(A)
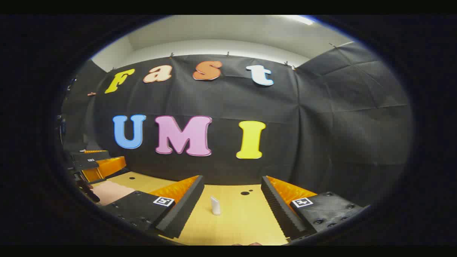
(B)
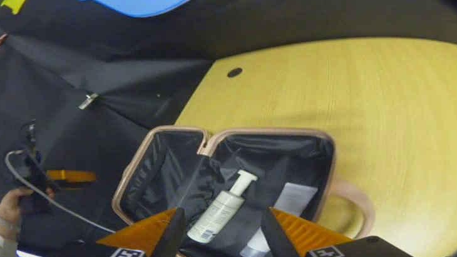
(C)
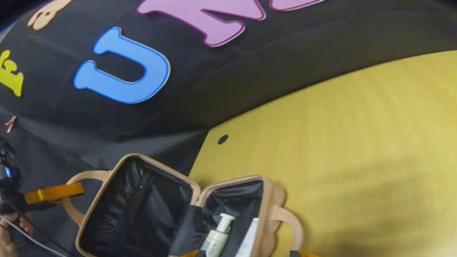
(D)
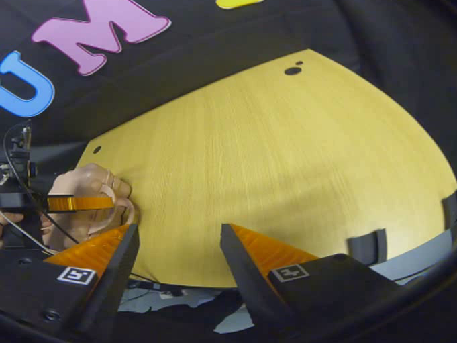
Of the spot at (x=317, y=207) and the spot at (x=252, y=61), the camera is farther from the spot at (x=252, y=61).
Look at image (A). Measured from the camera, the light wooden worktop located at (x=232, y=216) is 37 cm away.
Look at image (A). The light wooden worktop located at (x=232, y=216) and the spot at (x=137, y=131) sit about 87 cm from each other.
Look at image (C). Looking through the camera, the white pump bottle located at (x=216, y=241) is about 38 cm away.
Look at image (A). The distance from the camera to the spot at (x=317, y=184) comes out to 48 cm.
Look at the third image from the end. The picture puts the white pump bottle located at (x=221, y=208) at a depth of 30 cm.
